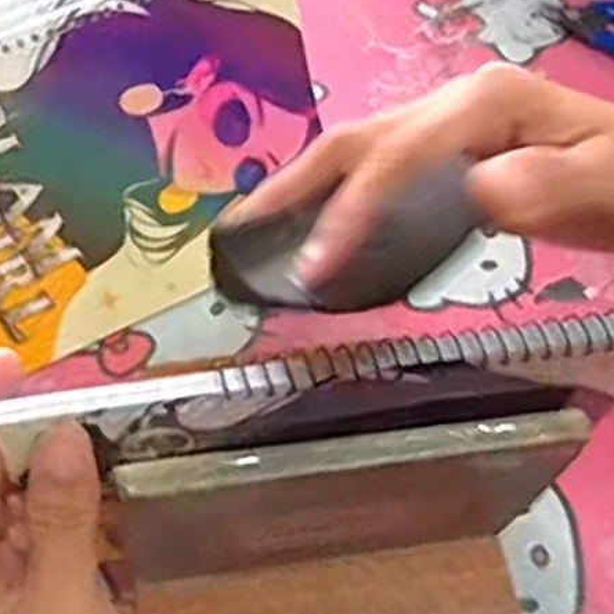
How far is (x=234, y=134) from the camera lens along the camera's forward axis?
450mm

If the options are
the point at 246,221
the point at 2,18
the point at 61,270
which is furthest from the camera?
the point at 61,270

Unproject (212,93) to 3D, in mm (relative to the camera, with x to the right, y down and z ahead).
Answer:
(-43, -96, 433)

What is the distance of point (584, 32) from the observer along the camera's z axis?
1.851ft

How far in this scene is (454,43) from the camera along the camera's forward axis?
554 mm

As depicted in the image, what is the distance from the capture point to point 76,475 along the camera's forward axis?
0.276 m

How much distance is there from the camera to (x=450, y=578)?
1.348 feet

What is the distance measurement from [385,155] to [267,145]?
0.195 meters

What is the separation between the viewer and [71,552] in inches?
10.60

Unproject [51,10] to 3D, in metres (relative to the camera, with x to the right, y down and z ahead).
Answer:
(-0.104, -0.120, 0.382)

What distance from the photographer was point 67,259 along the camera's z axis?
1.402ft

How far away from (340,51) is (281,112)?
0.110m

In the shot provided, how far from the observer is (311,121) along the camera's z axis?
0.462 metres

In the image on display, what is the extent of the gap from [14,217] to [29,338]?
0.056 m

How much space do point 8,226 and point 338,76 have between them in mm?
215

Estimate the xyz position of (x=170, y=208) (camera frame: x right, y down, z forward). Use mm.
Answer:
(-63, -45, 444)

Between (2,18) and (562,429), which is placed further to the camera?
(2,18)

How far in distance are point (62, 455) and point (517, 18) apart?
410mm

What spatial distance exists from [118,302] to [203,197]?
6.3 cm

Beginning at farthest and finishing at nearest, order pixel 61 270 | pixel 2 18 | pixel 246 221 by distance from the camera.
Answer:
pixel 61 270 → pixel 2 18 → pixel 246 221

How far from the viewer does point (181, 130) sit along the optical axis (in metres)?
0.431

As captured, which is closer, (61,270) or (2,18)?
(2,18)
